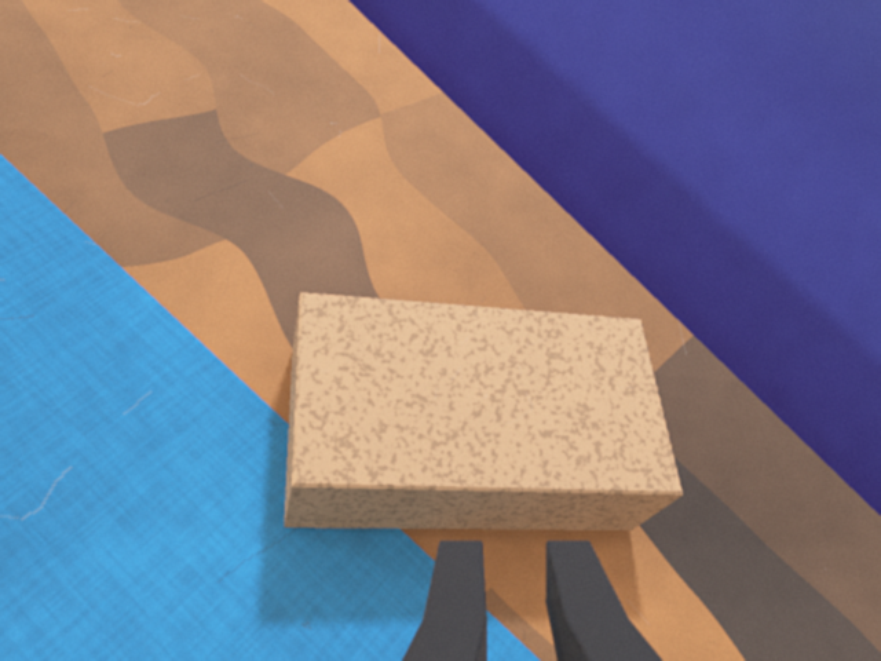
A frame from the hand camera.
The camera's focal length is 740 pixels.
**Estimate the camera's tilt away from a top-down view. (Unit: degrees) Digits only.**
35

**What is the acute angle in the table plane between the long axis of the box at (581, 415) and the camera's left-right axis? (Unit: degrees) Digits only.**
4

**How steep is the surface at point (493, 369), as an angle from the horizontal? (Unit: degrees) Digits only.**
0

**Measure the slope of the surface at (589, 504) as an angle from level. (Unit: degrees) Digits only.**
90

